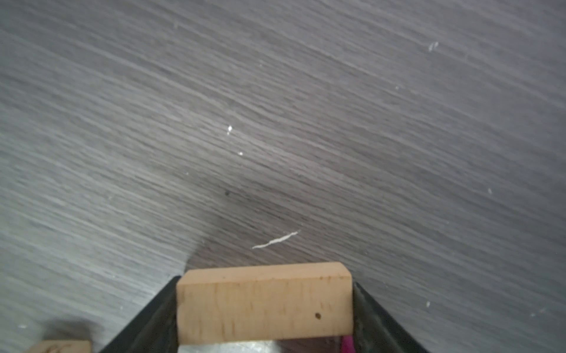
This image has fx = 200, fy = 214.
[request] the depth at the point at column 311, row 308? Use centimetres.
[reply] 8.3 centimetres
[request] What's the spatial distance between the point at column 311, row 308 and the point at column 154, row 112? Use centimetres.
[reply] 11.2 centimetres
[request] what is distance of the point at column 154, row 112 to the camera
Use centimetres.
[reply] 9.8 centimetres
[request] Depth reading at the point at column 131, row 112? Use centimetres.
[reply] 9.7 centimetres
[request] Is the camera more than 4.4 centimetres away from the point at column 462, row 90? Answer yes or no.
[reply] yes
